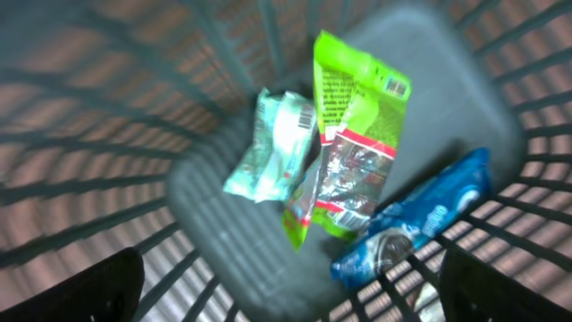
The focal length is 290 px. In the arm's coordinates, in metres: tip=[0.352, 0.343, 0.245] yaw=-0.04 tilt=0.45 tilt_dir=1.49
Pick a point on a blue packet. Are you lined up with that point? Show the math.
Blue packet: at (416, 218)
Where the gripper would land: (282, 193)
Gap right in the image ≈ 0.130 m
Gap up in the image ≈ -0.022 m
Image right, in the arm's axes = (cos(yaw), sin(yaw)) = (cos(-0.04), sin(-0.04)) = (0.999, -0.040)
Image up, in the arm's axes = (-sin(yaw), cos(yaw)) = (0.040, 0.999)
Move = gap right × image right + gap up × image up = 0.130 × (0.999, -0.040) + (-0.022) × (0.040, 0.999) = (0.129, -0.027) m
Target = tip + move = (0.352, 0.343) + (0.129, -0.027) = (0.481, 0.316) m
Distance to move = √(0.129² + (-0.027)²) = 0.132 m
Lined up (within 0.02 m)? 0.132 ≥ 0.02, so no
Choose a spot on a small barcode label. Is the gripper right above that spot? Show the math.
Small barcode label: at (307, 113)
Where the gripper would land: (282, 193)
Gap right in the image ≈ 0.023 m
Gap up in the image ≈ 0.080 m
Image right, in the arm's axes = (cos(yaw), sin(yaw)) = (cos(-0.04), sin(-0.04)) = (0.999, -0.040)
Image up, in the arm's axes = (-sin(yaw), cos(yaw)) = (0.040, 0.999)
Move = gap right × image right + gap up × image up = 0.023 × (0.999, -0.040) + 0.080 × (0.040, 0.999) = (0.026, 0.079) m
Target = tip + move = (0.352, 0.343) + (0.026, 0.079) = (0.378, 0.422) m
Distance to move = √(0.026² + 0.079²) = 0.083 m
Lined up (within 0.02 m)? 0.083 ≥ 0.02, so no
